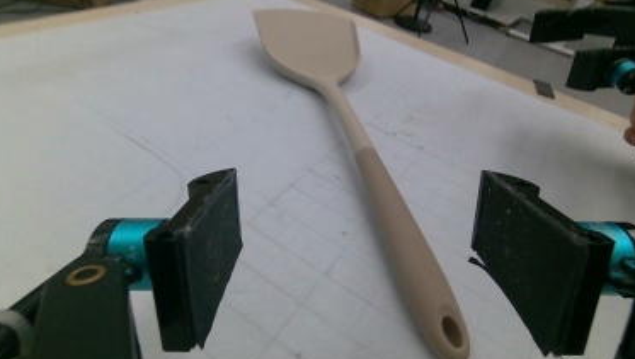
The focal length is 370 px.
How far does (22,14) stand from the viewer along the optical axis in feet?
5.56

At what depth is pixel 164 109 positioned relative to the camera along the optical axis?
9.91 inches

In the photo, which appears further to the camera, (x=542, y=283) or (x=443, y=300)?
(x=443, y=300)

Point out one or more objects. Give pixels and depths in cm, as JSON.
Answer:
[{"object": "handle", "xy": [404, 254], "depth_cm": 17.4}]

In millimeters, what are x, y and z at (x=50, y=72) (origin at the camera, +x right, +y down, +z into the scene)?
(-189, -76, 261)

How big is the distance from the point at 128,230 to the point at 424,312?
0.12 m

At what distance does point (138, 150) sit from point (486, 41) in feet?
9.46

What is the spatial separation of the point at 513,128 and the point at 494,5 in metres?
3.39

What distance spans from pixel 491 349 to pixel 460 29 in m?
2.98

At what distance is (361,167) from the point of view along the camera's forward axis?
0.22 m

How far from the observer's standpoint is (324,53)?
1.070 feet

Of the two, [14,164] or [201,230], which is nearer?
[201,230]

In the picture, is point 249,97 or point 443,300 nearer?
point 443,300

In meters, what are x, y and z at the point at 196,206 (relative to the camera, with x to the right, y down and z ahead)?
(-0.025, 0.006, 0.078)

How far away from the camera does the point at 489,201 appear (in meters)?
0.10

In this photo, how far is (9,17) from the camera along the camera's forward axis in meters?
1.64

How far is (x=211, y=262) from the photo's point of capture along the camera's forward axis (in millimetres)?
80

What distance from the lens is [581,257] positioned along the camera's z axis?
66 millimetres
